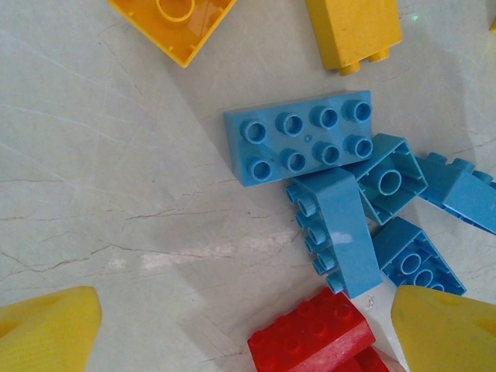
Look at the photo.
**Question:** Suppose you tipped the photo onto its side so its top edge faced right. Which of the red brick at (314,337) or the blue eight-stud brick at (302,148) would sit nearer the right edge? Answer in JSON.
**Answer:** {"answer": "the blue eight-stud brick"}

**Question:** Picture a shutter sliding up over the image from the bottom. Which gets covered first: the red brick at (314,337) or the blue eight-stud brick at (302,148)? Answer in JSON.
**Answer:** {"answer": "the red brick"}

